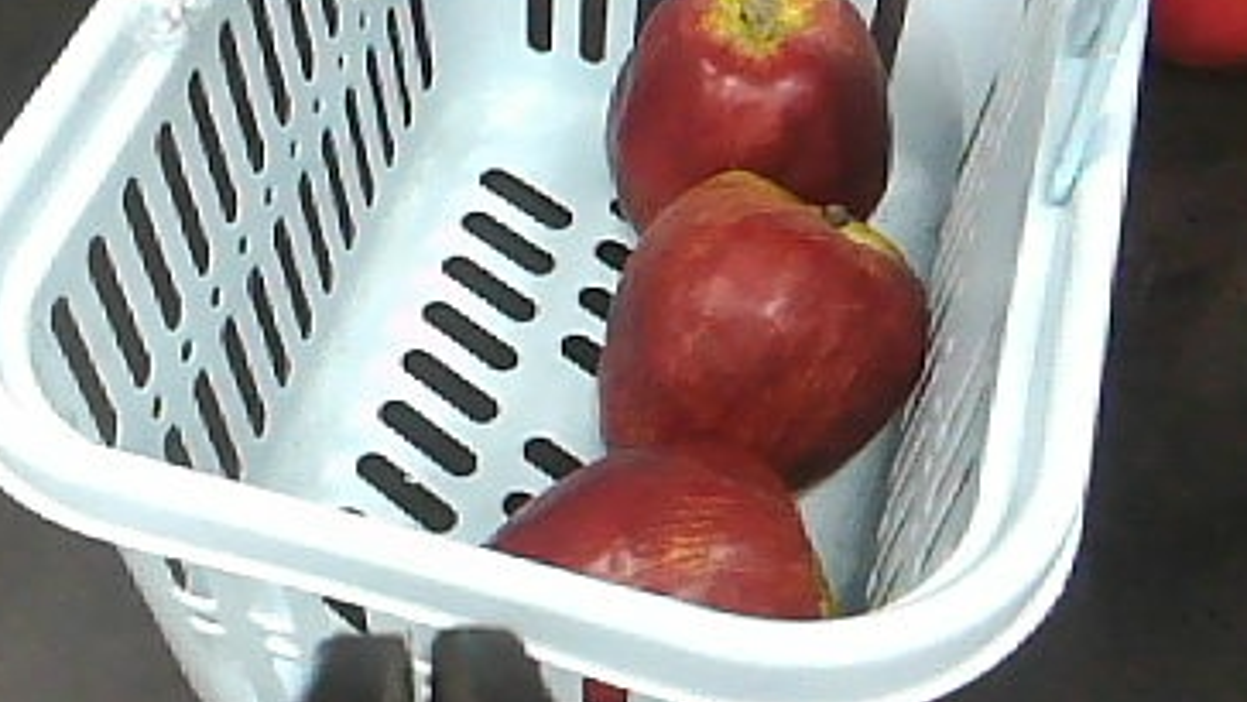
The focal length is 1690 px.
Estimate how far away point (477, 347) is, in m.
0.47
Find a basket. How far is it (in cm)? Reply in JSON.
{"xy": [289, 248], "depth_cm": 42.1}
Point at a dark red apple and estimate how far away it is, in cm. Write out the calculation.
Pixel: (751, 70)
Edge pixels: (616, 97), (886, 84)
Size in pixels = sqrt((886 - 616)^2 + (97 - 84)^2) = 270 px
Physical size: about 6.7 cm
Depth = focal length * physical size / size in pixels = 1690 * 6.7 / 270 = 41.9 cm
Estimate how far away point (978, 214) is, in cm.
38.0
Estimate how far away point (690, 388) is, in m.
0.38
